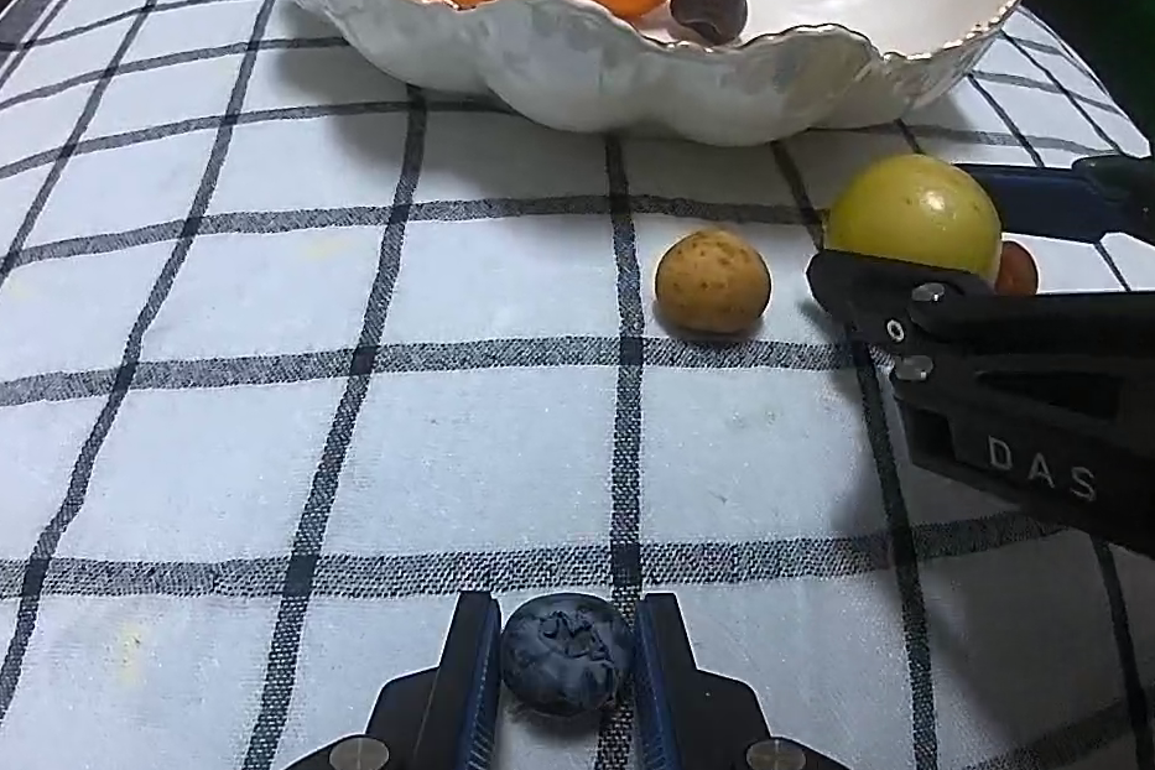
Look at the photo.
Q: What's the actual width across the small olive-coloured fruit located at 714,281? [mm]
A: Around 27 millimetres.
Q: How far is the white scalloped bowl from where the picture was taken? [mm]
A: Around 269 millimetres.
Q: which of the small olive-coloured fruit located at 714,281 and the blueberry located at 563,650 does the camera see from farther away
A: The small olive-coloured fruit.
